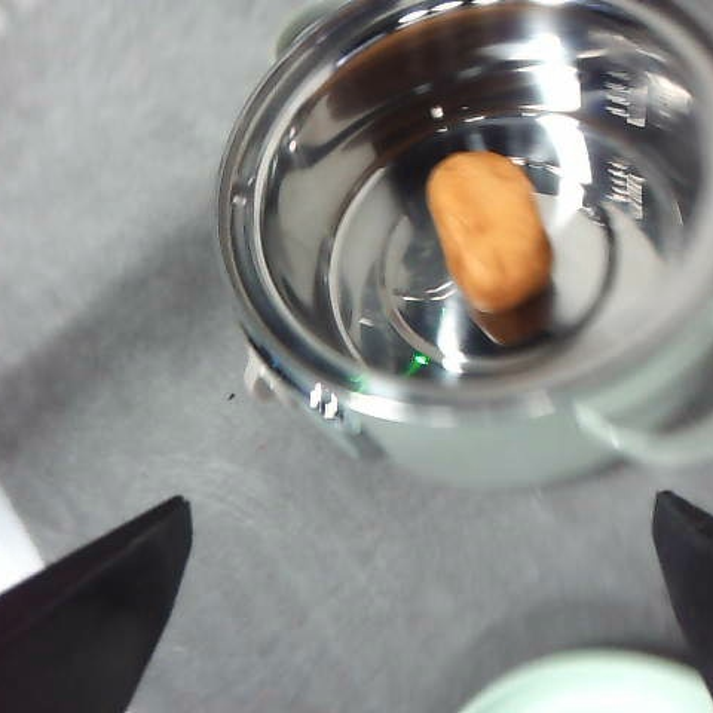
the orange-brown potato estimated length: 3.3 in.
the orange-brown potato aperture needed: 1.9 in.
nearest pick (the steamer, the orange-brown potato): The steamer.
